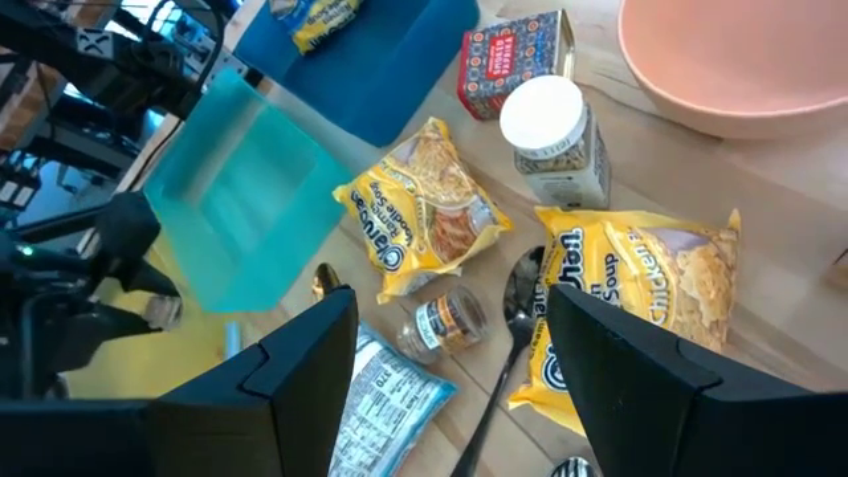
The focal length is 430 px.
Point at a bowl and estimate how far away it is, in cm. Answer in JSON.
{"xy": [737, 65], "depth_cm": 27.9}
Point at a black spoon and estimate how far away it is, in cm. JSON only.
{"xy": [522, 278], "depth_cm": 29.2}
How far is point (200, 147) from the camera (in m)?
0.564
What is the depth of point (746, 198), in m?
0.262
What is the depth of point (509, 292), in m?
0.302
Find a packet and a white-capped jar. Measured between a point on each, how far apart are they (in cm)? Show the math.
Packet: pixel (431, 219), depth ≈ 31.7 cm
White-capped jar: pixel (549, 125), depth ≈ 22.4 cm
Difference in the image plane ≈ 7.4 cm
Depth difference = 31.7 − 22.4 = 9.3 cm
Straight-line distance = √(difference in the image plane² + depth difference²) = √(7.4² + 9.3²) = 11.9 cm
